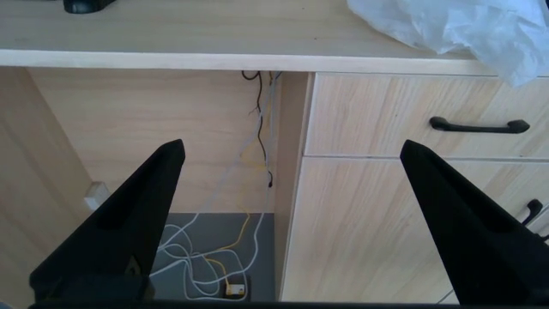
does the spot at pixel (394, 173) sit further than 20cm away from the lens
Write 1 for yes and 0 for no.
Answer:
1
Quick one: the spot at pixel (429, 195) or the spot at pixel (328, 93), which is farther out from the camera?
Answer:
spot at pixel (328, 93)
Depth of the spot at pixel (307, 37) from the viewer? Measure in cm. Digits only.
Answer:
36.4
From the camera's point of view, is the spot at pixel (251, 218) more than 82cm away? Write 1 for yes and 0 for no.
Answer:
1
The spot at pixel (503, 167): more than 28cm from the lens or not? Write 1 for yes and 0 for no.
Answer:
1
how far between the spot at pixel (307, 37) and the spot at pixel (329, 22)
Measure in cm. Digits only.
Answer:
6.4
